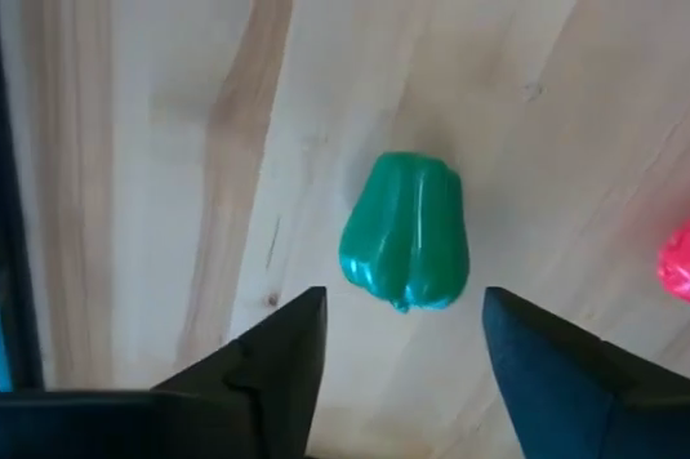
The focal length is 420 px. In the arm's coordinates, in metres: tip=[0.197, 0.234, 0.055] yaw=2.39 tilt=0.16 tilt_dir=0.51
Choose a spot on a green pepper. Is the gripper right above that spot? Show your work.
Green pepper: at (404, 232)
Spot straight below the gripper: (412, 248)
Gap right in the picture ≈ -0.002 m
Gap up in the picture ≈ 0.005 m
Picture right, in the arm's axes = (cos(yaw), sin(yaw)) = (cos(2.39), sin(2.39)) = (-0.731, 0.683)
Picture up, in the arm's axes = (-sin(yaw), cos(yaw)) = (-0.683, -0.731)
Move = gap right × picture right + gap up × picture up = -0.002 × (-0.731, 0.683) + 0.005 × (-0.683, -0.731) = (-0.002, -0.005) m
Goal = tip + move = (0.197, 0.234) + (-0.002, -0.005) = (0.195, 0.229) m
Distance to move = √((-0.002)² + (-0.005)²) = 0.005 m
Lined up (within 0.02 m)? 0.005 < 0.02, so yes
